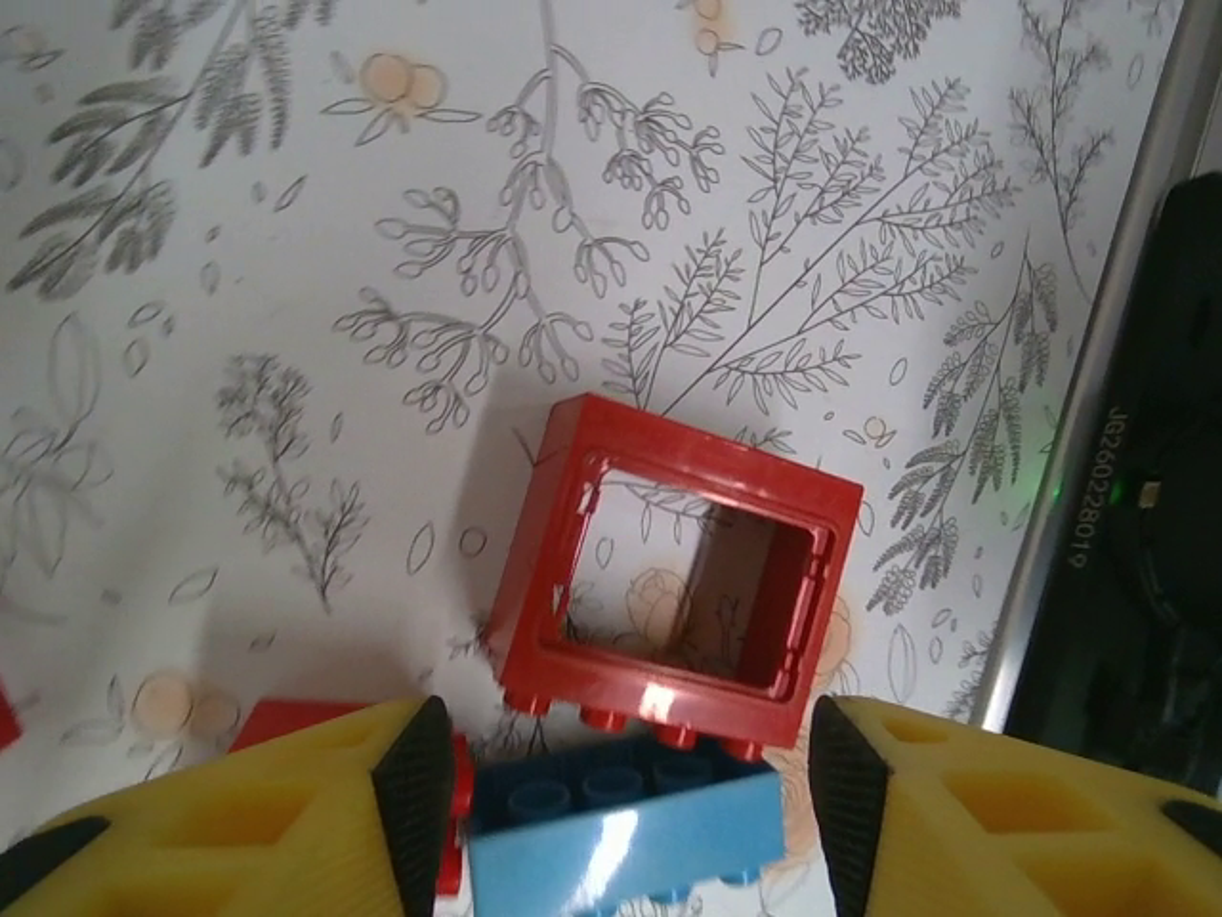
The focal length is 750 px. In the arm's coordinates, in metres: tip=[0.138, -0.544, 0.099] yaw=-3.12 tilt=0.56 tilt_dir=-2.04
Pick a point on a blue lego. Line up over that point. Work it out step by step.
Blue lego: at (579, 831)
Going straight down, the gripper lands at: (559, 655)
Gap right in the picture ~ 0.003 m
Gap up in the picture ~ -0.034 m
Picture right, in the arm's axes = (cos(yaw), sin(yaw)) = (cos(-3.12), sin(-3.12)) = (-1.000, -0.022)
Picture up, in the arm's axes = (-sin(yaw), cos(yaw)) = (0.022, -1.000)
Move = gap right * picture right + gap up * picture up = 0.003 * (-1.000, -0.022) + (-0.034) * (0.022, -1.000) = (-0.004, 0.034) m
Goal = tip + move = (0.138, -0.544) + (-0.004, 0.034) = (0.134, -0.510) m
Length of the move = sqrt((-0.004)**2 + 0.034**2) = 0.034 m
Lined up before moving (within 0.02 m)? 0.034 >= 0.02, so no
